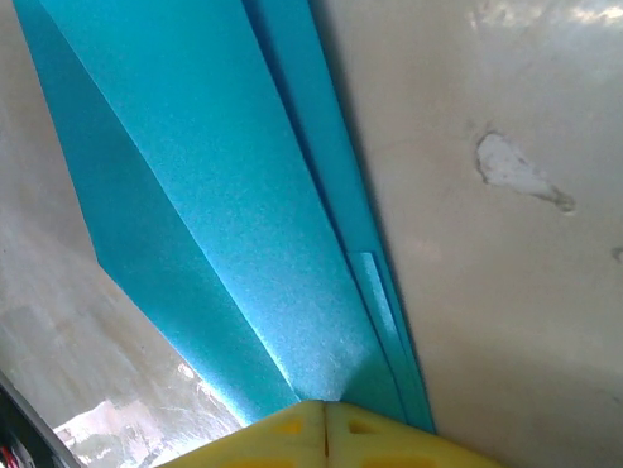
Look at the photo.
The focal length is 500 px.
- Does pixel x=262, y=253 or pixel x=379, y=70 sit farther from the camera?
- Pixel x=262, y=253
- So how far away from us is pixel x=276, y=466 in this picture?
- 71mm
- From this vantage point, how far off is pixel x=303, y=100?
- 70mm
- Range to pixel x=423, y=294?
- 69mm
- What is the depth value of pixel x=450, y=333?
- 69mm
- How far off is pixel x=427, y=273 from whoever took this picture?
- 68mm
